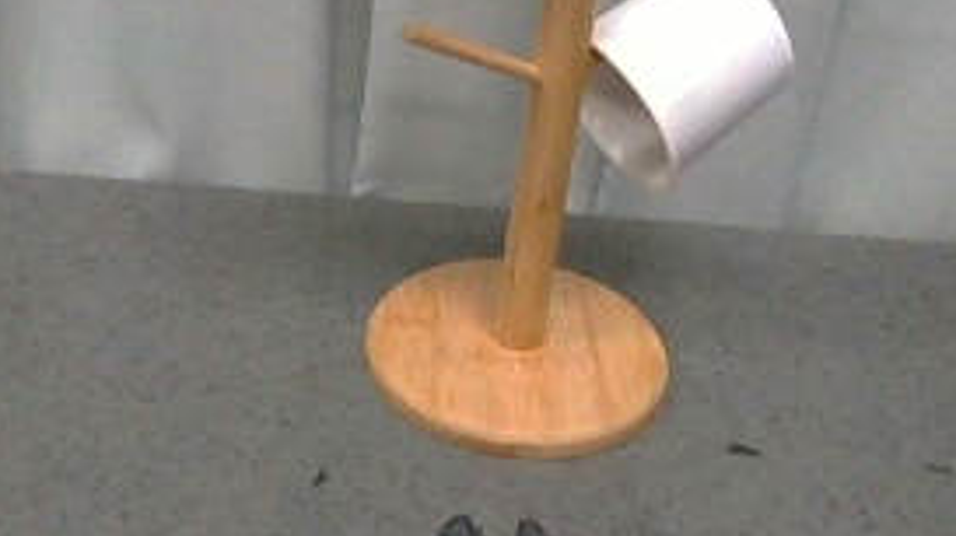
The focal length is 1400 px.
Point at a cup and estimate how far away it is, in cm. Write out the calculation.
Location: (691, 54)
Opposite edges: (622, 3), (729, 123)
Size in the image = √((729 − 622)² + (123 − 3)²) = 161 px
True size ≈ 6.1 cm
Depth = focal length × true size ÷ size in the image = 1400 × 6.1 ÷ 161 = 53.0 cm
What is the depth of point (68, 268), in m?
0.65
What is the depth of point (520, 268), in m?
0.58
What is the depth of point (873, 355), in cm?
63.4
